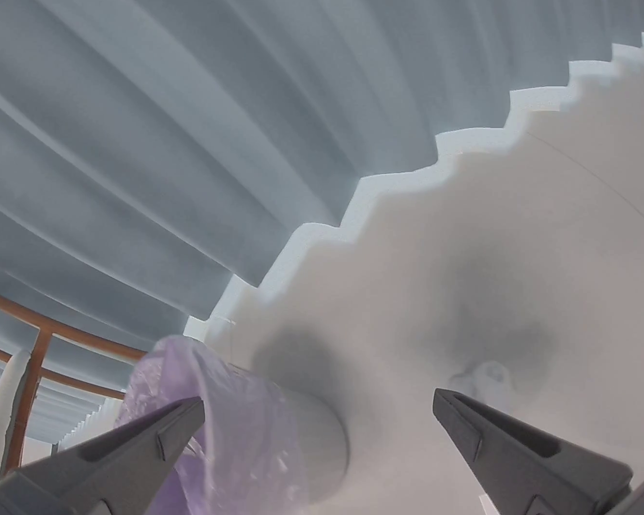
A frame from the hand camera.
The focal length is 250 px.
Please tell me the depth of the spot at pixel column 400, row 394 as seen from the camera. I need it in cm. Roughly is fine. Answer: Roughly 30 centimeters from the viewpoint.
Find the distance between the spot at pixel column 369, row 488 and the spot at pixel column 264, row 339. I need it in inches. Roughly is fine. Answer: My estimate is 13 inches.
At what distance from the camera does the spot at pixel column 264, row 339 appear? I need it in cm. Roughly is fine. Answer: About 50 centimeters.
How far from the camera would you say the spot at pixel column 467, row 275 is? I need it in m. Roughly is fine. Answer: Roughly 0.33 meters.
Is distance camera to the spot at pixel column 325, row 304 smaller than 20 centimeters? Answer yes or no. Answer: no
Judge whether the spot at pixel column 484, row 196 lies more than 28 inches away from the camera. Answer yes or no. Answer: no
